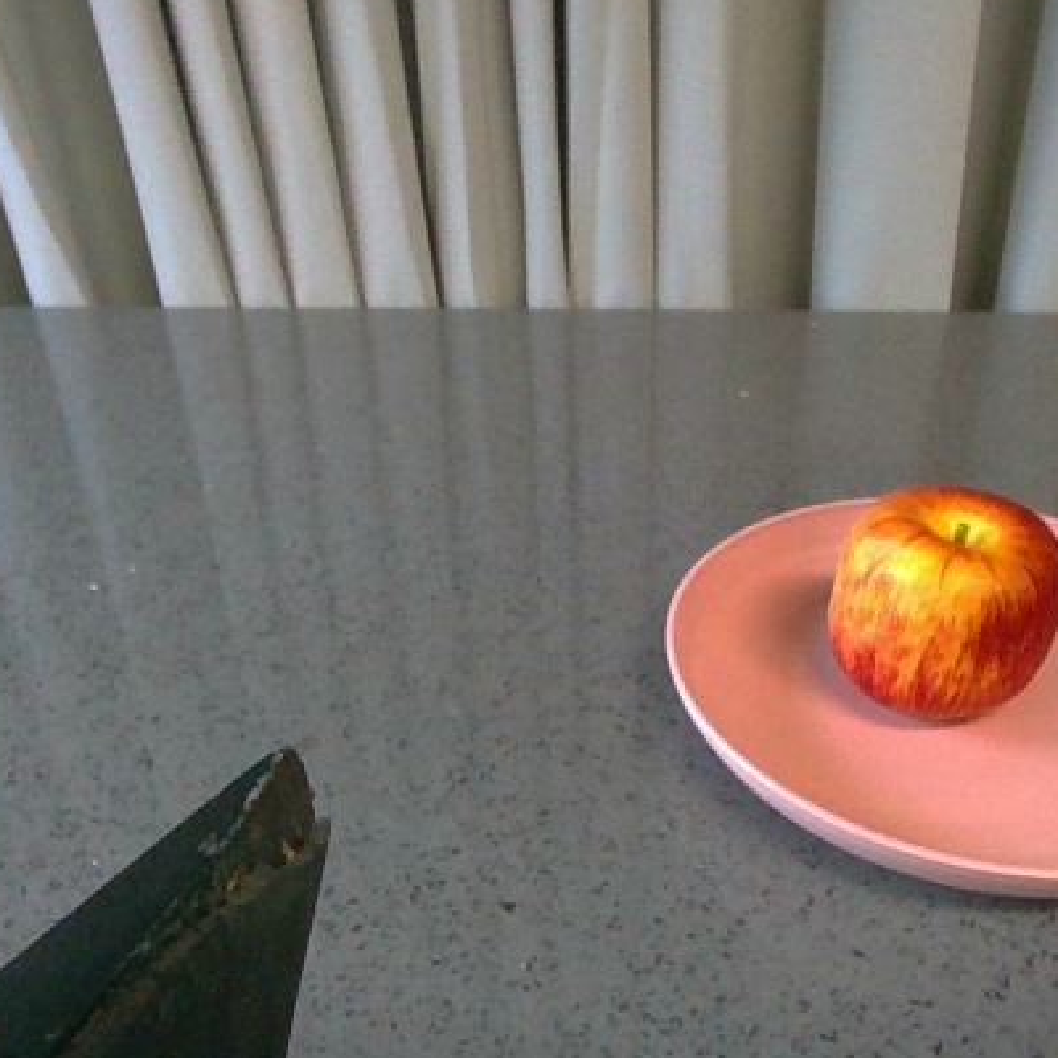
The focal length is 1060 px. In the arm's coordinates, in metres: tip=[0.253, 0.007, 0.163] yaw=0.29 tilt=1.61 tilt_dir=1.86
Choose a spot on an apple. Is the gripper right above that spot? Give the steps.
Apple: at (945, 607)
Spot straight below the gripper: below the image
Error right in the image ≈ 0.080 m
Error up in the image ≈ 0.178 m
Image right, in the arm's axes = (cos(yaw), sin(yaw)) = (cos(0.29), sin(0.29)) = (0.958, 0.286)
Image up, in the arm's axes = (-sin(yaw), cos(yaw)) = (-0.286, 0.958)
Move = error right * image right + error up * image up = 0.080 * (0.958, 0.286) + 0.178 * (-0.286, 0.958) = (0.026, 0.193) m
Target = tip + move = (0.253, 0.007) + (0.026, 0.193) = (0.279, 0.200) m
Length of the move = sqrt(0.026^2 + 0.193^2) = 0.195 m
Lined up (within 0.02 m)? 0.195 >= 0.02, so no
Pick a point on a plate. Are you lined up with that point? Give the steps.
Plate: at (1056, 792)
Spot straight below the gripper: below the image
Error right in the image ≈ 0.118 m
Error up in the image ≈ 0.161 m
Image right, in the arm's axes = (cos(yaw), sin(yaw)) = (cos(0.29), sin(0.29)) = (0.958, 0.286)
Image up, in the arm's axes = (-sin(yaw), cos(yaw)) = (-0.286, 0.958)
Move = error right * image right + error up * image up = 0.118 * (0.958, 0.286) + 0.161 * (-0.286, 0.958) = (0.067, 0.188) m
Target = tip + move = (0.253, 0.007) + (0.067, 0.188) = (0.320, 0.195) m
Length of the move = sqrt(0.067^2 + 0.188^2) = 0.200 m
Lined up (within 0.02 m)? 0.200 >= 0.02, so no
